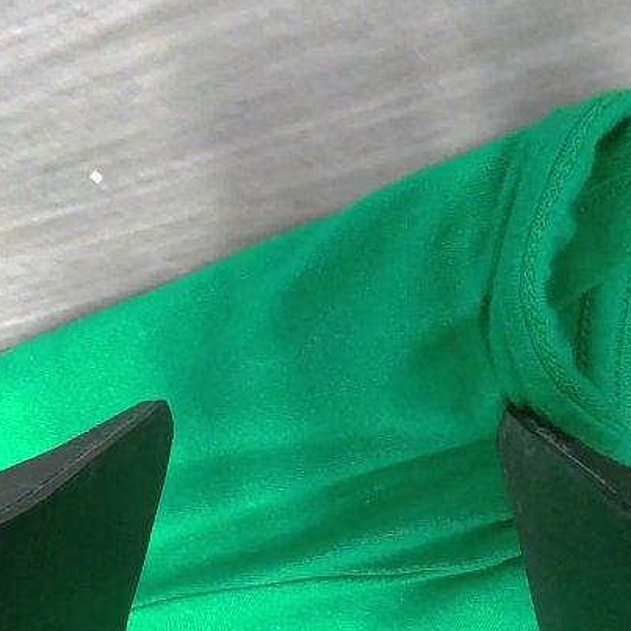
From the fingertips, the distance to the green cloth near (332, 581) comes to 56 mm.
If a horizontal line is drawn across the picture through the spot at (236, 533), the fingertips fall above it.
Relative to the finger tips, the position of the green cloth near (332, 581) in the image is lower.
